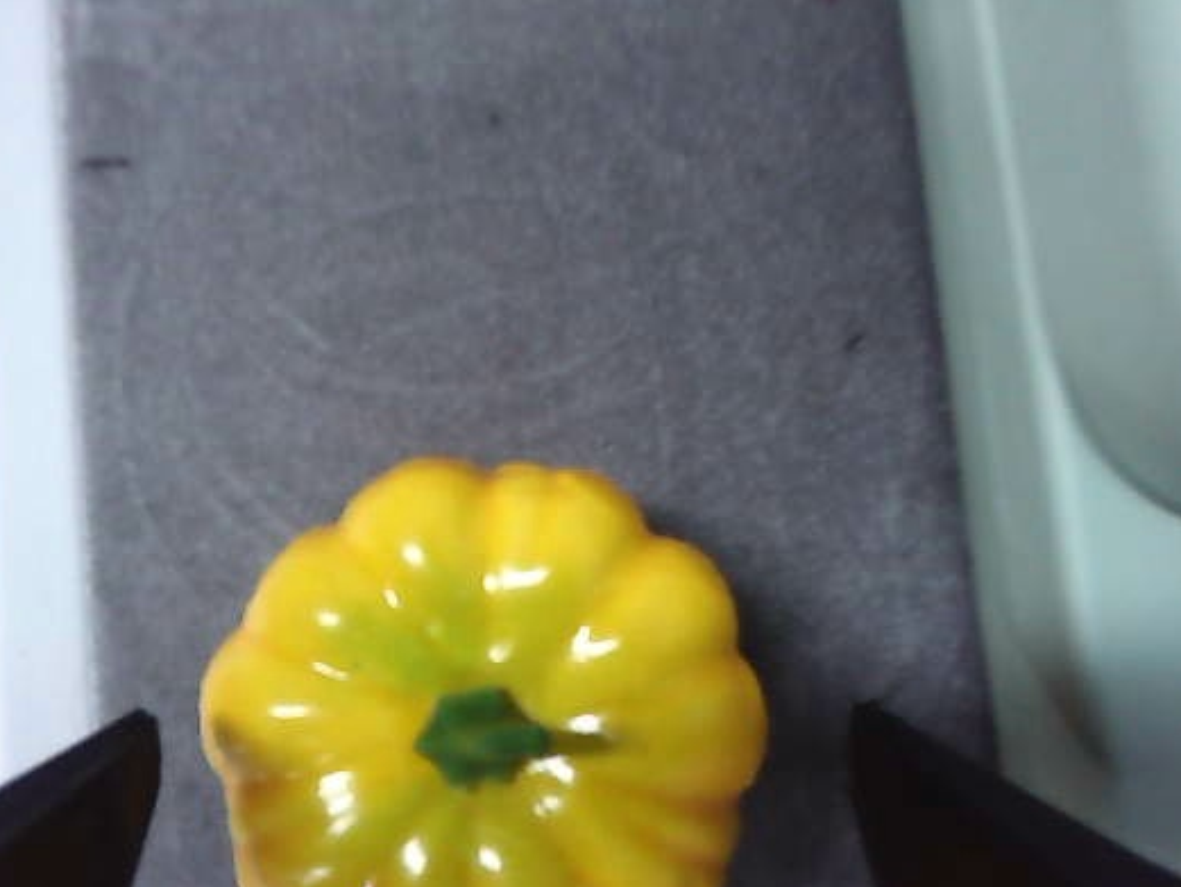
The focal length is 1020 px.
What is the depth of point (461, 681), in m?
0.135
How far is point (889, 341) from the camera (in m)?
0.189
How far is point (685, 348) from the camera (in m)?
0.189
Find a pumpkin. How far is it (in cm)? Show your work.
Pixel: (486, 738)
Endpoints: (202, 727), (762, 756)
Span in pixels = √((762 − 202)² + (756 − 727)²) = 561 px
Real span ≈ 7.6 cm
Distance = focal length × real span / span in pixels = 1020 × 7.6 / 561 = 13.8 cm
